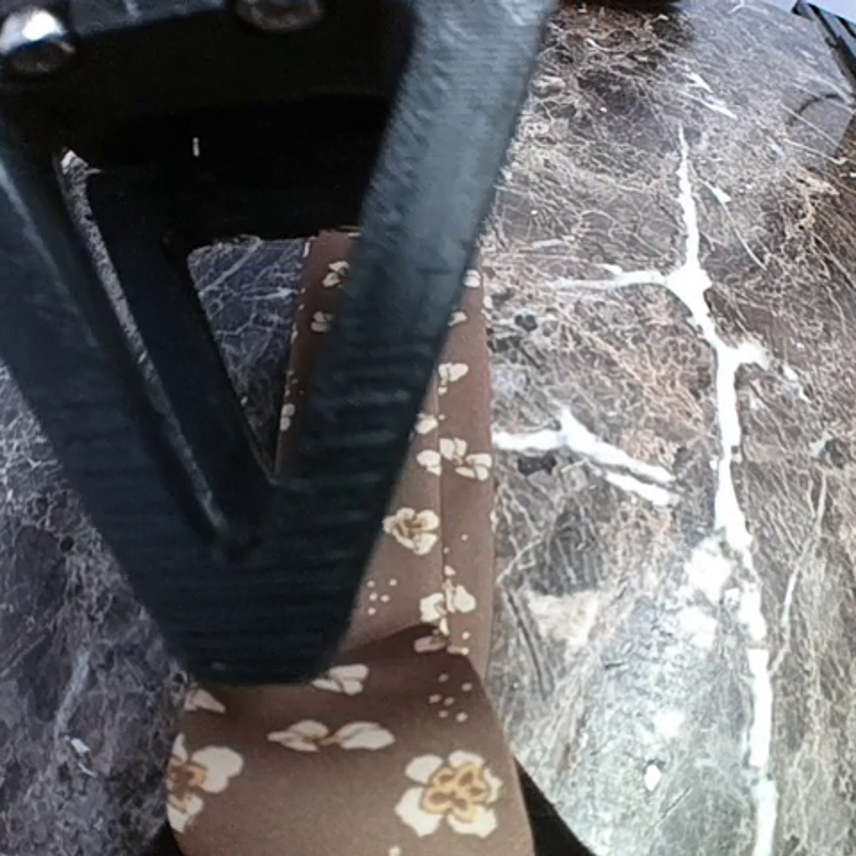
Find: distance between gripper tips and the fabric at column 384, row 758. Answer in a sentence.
The straight-line distance between the gripper tips and the fabric at column 384, row 758 is 1.4 inches.
